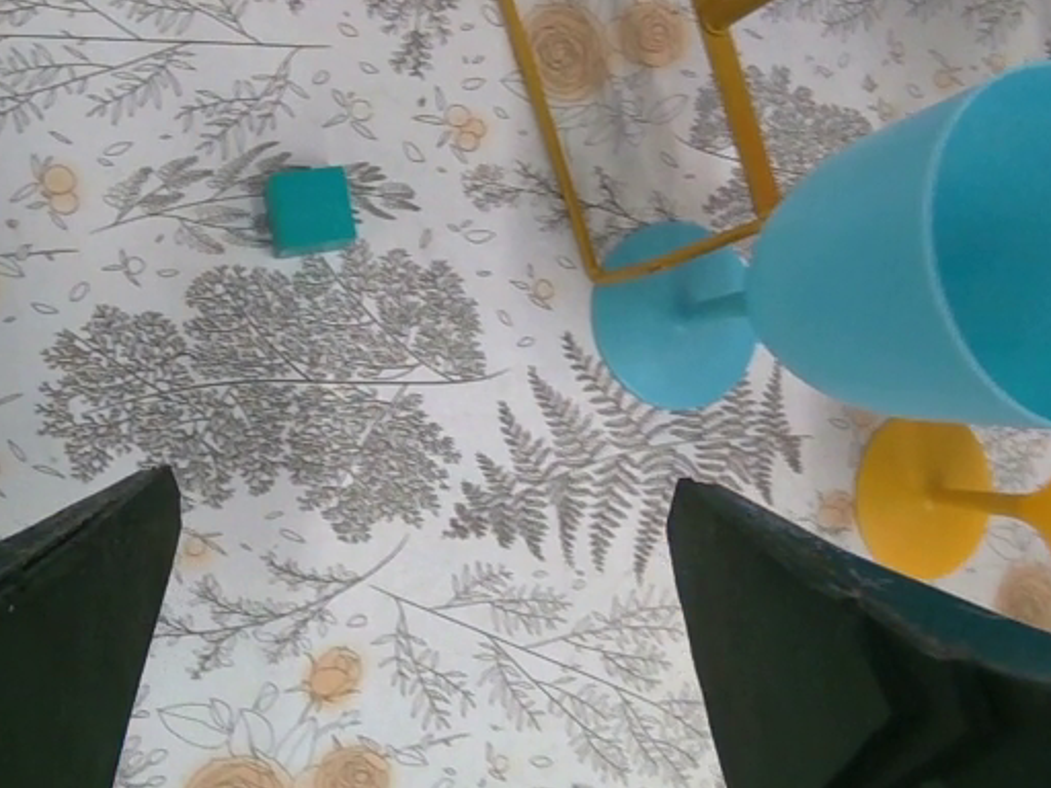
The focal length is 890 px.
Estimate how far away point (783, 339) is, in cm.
24.6
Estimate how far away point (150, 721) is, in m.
0.296
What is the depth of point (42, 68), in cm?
29.0
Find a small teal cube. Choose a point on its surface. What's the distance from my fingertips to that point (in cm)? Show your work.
Where the fingertips would meet: at (420, 502), depth ≈ 14.9 cm
Small teal cube: at (310, 216), depth ≈ 28.9 cm
Forward = object depth - fingertip depth = 28.9 - 14.9 = 14.0 cm
Right of the fingertips ≈ -3.8 cm
Down from the fingertips ≈ -7.6 cm
Total distance = √(forward² + right² + down²) = √(14.0² + (-3.8)² + (-7.6)²) = 16.4 cm
